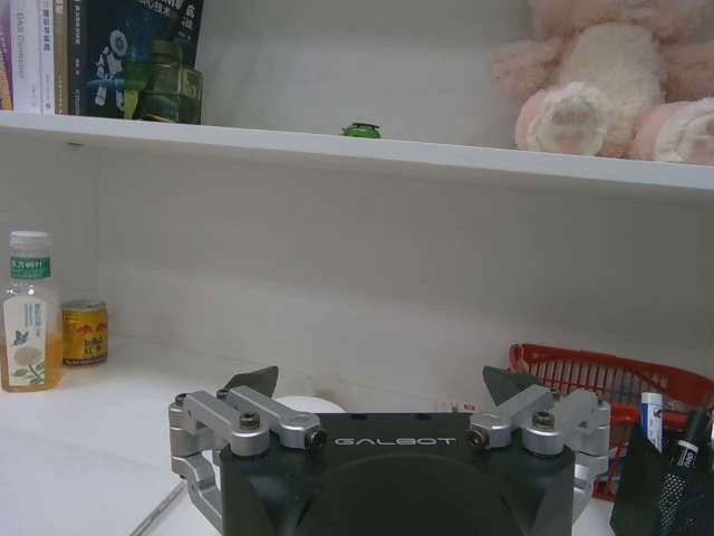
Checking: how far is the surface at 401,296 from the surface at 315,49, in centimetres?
38.6

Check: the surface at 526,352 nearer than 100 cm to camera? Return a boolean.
true

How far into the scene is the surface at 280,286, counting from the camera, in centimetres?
70.5

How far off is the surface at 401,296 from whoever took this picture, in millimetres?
660

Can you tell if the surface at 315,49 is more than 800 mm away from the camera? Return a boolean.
false

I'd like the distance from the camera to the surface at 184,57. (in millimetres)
664

